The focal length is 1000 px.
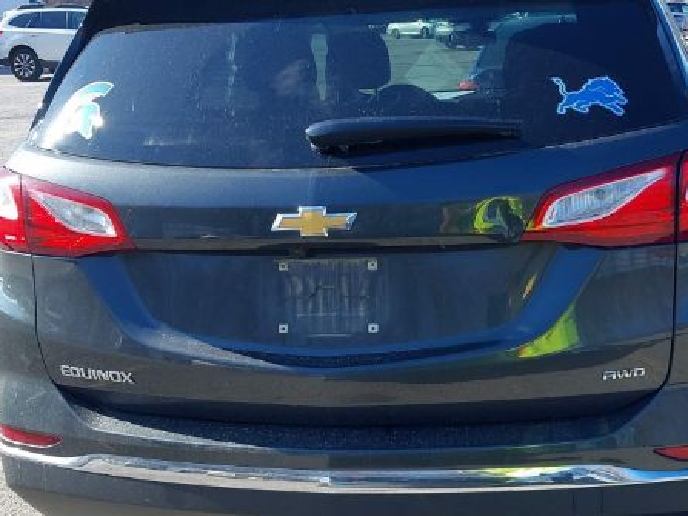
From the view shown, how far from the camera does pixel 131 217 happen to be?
255 centimetres

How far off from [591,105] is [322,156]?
675 millimetres

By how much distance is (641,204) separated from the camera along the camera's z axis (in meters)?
2.34

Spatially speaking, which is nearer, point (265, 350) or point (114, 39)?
point (265, 350)

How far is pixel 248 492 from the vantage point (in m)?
2.46

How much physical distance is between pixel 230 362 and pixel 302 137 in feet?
1.92

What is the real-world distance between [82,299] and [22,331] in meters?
0.24

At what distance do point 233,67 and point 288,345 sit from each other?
0.78m

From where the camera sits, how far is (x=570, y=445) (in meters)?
2.34

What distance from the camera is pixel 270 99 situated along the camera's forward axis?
2598mm

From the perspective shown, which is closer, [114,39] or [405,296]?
[405,296]

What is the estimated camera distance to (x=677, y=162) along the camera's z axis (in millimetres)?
2371

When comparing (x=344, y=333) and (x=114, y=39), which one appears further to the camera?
(x=114, y=39)

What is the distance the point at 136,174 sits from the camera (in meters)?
2.60

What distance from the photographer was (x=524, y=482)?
233 centimetres

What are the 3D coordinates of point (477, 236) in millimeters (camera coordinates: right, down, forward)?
(316, -51, 2339)

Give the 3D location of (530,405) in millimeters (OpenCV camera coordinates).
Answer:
(446, 354, 2365)

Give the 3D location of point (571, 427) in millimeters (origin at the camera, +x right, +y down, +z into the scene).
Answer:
(548, 407, 2371)

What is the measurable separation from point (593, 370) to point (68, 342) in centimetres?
135

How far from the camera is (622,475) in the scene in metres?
2.34

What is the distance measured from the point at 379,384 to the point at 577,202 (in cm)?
64
